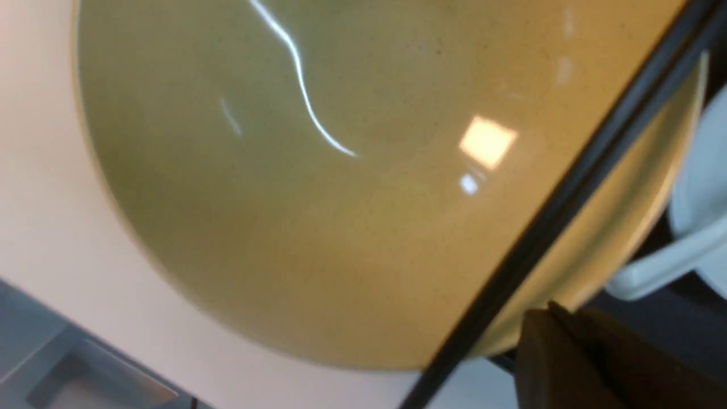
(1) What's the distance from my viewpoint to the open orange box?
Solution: No open orange box in view.
(2) How far into the scene is point (257, 121), counting from the camera?
Solution: 25.3 cm.
